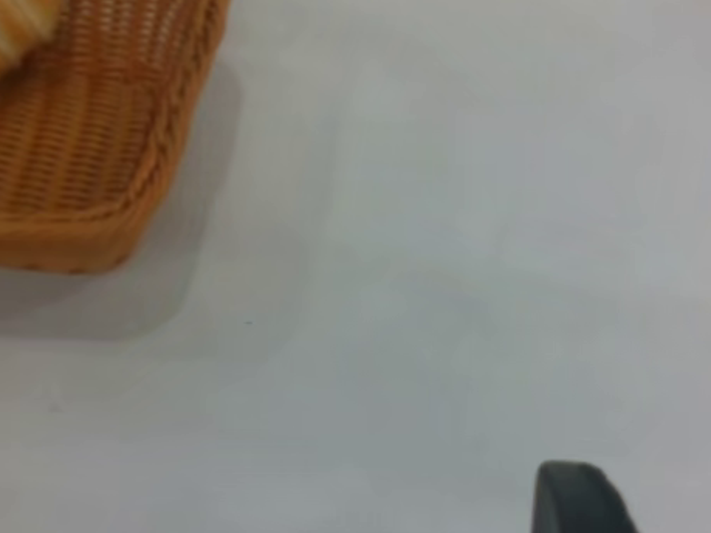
Can you tell me whether point x=694, y=507 or point x=614, y=51 is closer to the camera? Answer in JSON. Answer: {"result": "point x=694, y=507"}
Can you tell me whether point x=137, y=284 or point x=656, y=134 is closer to the camera? Answer in JSON. Answer: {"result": "point x=137, y=284"}
At what distance from the camera does point x=178, y=189 appear, in mm? Roughly is fine. Answer in JSON. Answer: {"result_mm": 515}
How much distance lies between point x=397, y=268 and point x=656, y=134, point to point, in mm? Roughly is fine. Answer in JSON. Answer: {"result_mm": 186}
